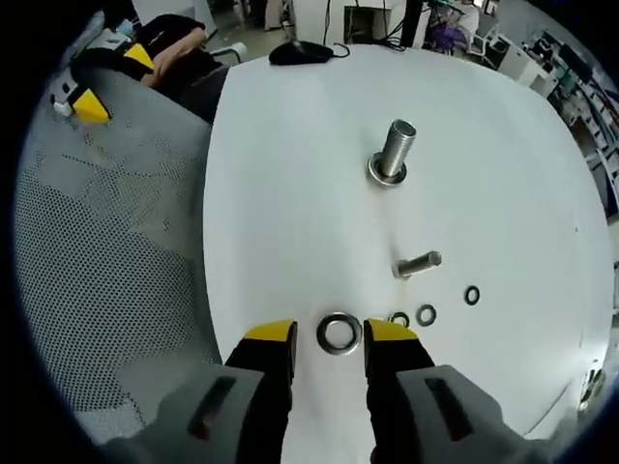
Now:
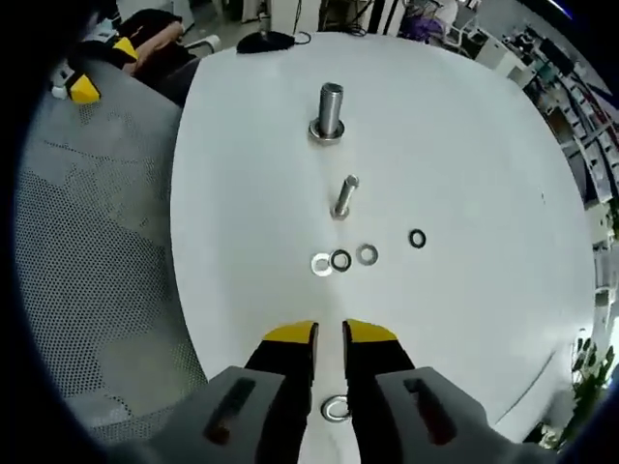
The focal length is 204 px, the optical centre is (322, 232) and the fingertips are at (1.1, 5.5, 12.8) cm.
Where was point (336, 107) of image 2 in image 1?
[404, 151]
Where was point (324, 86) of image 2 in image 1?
[394, 125]
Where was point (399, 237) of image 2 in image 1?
[456, 295]
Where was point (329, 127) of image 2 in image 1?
[391, 169]
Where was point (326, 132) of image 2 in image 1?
[387, 174]
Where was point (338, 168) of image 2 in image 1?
[399, 217]
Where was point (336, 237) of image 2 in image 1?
[396, 295]
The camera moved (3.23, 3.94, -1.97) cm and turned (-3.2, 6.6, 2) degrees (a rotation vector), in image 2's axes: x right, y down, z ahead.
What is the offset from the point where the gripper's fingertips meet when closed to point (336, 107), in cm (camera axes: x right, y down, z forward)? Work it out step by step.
In image 1: (404, 151)
Lens distortion: too large to triangulate
Estimated depth ≈ 15.6 cm
Right of the camera ≈ 1.2 cm
Down from the camera ≈ -11.0 cm
Offset = (right, down, depth) − fingertips = (1.2, -11.0, 15.6) − (1.1, 5.5, 12.8) = (0.1, -16.5, 2.8) cm
Between the fingers? no
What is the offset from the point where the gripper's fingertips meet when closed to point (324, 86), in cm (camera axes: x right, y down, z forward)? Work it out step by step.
In image 1: (394, 125)
Lens distortion: too large to triangulate
Estimated depth ≈ 14.0 cm
Right of the camera ≈ 0.1 cm
Down from the camera ≈ -12.3 cm
Offset = (right, down, depth) − fingertips = (0.1, -12.3, 14.0) − (1.1, 5.5, 12.8) = (-1.0, -17.8, 1.2) cm
Between the fingers? no
